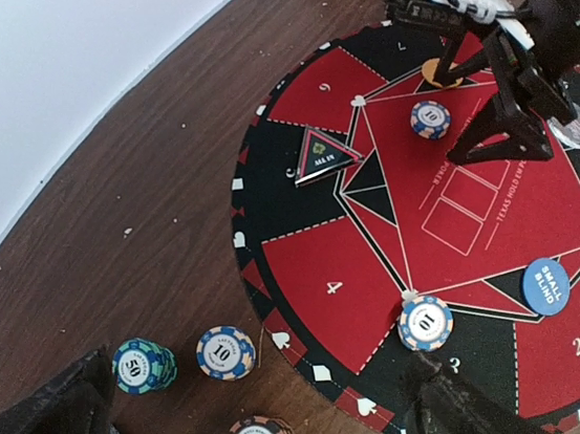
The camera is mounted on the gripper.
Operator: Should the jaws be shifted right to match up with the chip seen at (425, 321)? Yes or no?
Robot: Yes.
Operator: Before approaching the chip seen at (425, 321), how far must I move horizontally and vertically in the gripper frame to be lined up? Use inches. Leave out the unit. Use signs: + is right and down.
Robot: [5, 4]
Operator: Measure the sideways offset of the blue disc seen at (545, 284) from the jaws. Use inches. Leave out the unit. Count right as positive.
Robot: 9
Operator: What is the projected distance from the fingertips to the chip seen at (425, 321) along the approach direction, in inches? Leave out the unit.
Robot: 4
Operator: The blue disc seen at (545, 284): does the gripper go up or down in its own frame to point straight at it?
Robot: down
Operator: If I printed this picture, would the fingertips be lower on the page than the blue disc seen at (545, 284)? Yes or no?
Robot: Yes.
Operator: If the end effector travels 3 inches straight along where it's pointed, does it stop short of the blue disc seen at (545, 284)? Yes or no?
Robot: Yes.
